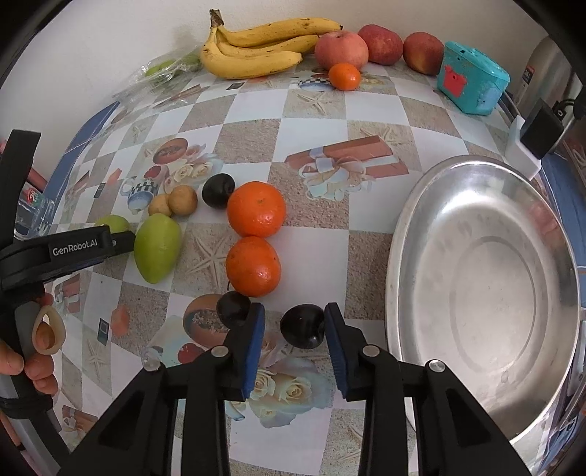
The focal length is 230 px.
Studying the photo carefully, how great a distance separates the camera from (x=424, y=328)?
0.124 meters

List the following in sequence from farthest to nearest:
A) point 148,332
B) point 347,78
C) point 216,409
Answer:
1. point 347,78
2. point 148,332
3. point 216,409

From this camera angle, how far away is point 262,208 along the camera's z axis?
0.446 ft

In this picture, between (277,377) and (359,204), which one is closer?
(277,377)

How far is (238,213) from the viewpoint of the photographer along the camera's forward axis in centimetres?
13.6

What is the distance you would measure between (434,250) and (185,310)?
0.189 m

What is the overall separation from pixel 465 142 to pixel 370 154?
123 mm

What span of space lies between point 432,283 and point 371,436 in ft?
0.406

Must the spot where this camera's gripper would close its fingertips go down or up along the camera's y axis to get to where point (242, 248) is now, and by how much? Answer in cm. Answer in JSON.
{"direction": "up", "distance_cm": 3.9}

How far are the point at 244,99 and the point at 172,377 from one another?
0.921ft

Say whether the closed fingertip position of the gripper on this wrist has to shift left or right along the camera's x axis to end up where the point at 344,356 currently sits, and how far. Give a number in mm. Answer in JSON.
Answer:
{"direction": "right", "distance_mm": 18}

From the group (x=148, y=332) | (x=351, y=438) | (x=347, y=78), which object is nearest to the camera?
(x=351, y=438)

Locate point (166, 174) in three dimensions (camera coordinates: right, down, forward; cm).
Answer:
(-13.3, -8.2, 20.2)

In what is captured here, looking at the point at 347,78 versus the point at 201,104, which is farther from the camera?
the point at 201,104

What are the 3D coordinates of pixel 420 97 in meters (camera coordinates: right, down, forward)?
(0.159, -0.192, 0.196)

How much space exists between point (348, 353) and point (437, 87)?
356 millimetres

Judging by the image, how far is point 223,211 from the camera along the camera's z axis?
0.174 m

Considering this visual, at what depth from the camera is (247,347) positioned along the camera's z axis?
79 mm

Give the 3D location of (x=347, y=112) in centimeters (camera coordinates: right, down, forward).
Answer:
(5.7, -14.3, 19.3)

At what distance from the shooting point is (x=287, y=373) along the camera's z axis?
0.421 ft

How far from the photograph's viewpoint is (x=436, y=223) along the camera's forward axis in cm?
14.1

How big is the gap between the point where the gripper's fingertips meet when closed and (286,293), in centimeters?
2.0

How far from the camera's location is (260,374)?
0.130 metres

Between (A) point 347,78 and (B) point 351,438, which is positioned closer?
(B) point 351,438

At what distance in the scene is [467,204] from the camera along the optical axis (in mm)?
142

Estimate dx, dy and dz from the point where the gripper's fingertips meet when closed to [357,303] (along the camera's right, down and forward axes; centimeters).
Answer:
(4.1, -0.3, 0.9)

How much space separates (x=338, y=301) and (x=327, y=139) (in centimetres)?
14.0
